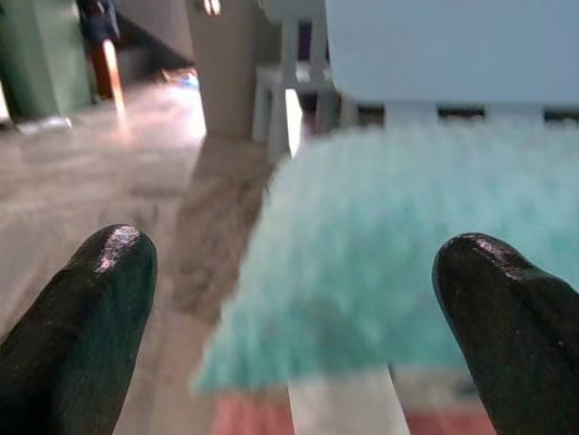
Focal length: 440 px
Query: distance from the surface at <485, 302> to the surface at <413, 375> in mm? A rough figure will do.
Result: 143
Query: camera to the surface at <485, 302> distance pls
Answer in mm. A rough figure will do.
Result: 85
Query: Which object has the greater depth, the surface at <413, 375> or the surface at <513, 264>?
Result: surface at <413, 375>
Query: What depth would a depth sensor at the camera report for the surface at <2, 277> in mm? A rough figure will do.
Result: 974
Query: Given the surface at <532, 50> and the surface at <432, 213>, return the one farther from the camera.
Result: surface at <532, 50>
Query: How far off is the surface at <443, 209> from whoever took this picture in mm? A rough figure will do.
Result: 243
